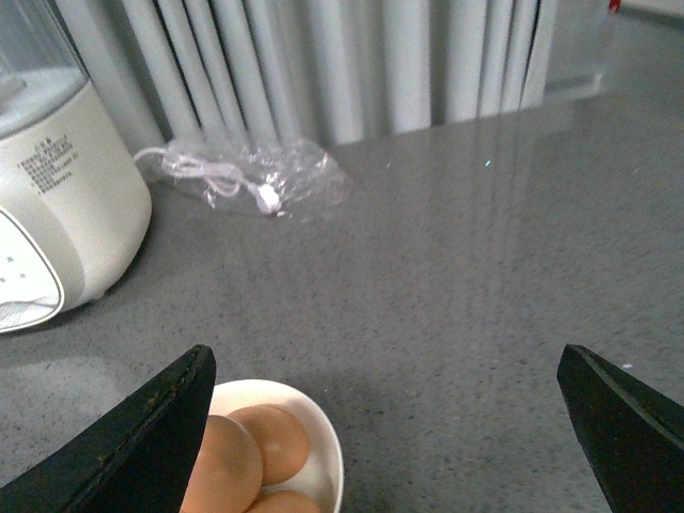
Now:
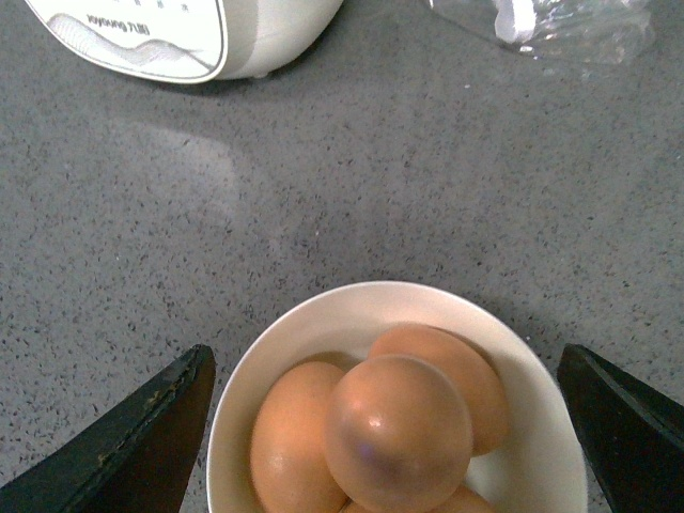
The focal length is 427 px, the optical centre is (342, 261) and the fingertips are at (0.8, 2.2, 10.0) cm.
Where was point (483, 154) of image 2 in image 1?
[270, 288]
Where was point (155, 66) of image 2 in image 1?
[7, 321]
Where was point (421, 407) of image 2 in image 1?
[226, 446]
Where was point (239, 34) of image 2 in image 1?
[70, 277]
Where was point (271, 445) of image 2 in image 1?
out of view
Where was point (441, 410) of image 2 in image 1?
[238, 445]
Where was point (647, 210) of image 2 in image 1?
[377, 281]
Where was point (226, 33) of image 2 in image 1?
[58, 280]
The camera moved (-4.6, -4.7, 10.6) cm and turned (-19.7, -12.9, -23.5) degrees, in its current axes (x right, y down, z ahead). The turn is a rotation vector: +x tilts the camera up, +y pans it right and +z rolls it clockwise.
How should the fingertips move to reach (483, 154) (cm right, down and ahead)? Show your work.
Match in image 1: (270, 288)
Lens distortion: small
Without the rotation = (270, 288) rotated by (19.7, 12.9, 23.5) degrees = (390, 130)
Parallax in x = 390 - 483 = -93 px
Pixels from centre = 390 - 342 = 48 px
Depth = (focal length * move right - pixels from centre * move ahead) / parallax = (427 * (-4.6) - 48 * 10.6) / (-93) = (-1964.2 - 508.8) / (-93) = -2473 / (-93) = 26.6 cm
Right of the camera = (x - centre x) * depth / focal length = (483 - 342) * 26.6 / 427 = 8.8 cm
Down from the camera = (y - centre y) * depth / focal length = (154 - 261) * 26.6 / 427 = -6.7 cm
Offset = (right, down, depth) - fingertips = (8.8, -6.7, 26.6) - (0.8, 2.2, 10.0) = (8.0, -8.9, 16.6) cm
Would the fingertips close on that exact spot? no
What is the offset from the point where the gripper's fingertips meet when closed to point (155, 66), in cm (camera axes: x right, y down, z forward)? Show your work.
Match in image 1: (7, 321)
Lens distortion: small
Without the rotation = (7, 321) rotated by (19.7, 12.9, 23.5) degrees = (157, 67)
Parallax in x = 157 - 155 = 2 px, too small to triangulate
Depth by eye ≈ 27.2 cm
Right of the camera ≈ -12.1 cm
Down from the camera ≈ -12.6 cm
Offset = (right, down, depth) - fingertips = (-12.1, -12.6, 27.2) - (0.8, 2.2, 10.0) = (-12.9, -14.8, 17.2) cm
Would the fingertips close on that exact spot? no
